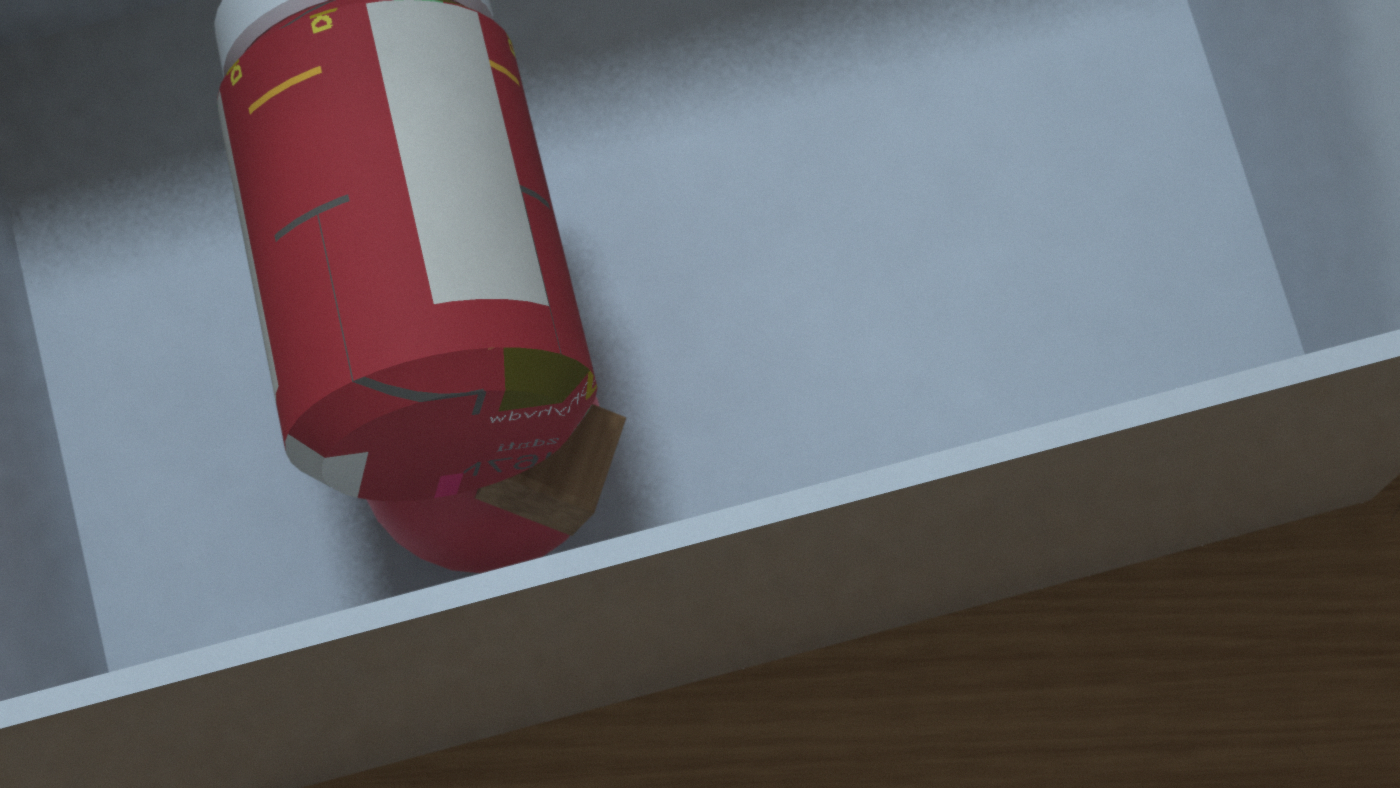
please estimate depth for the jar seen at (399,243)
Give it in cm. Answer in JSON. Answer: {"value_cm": 51}
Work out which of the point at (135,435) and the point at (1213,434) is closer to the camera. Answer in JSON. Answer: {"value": "point at (1213,434)"}
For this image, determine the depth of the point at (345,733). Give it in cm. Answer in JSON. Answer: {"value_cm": 57}
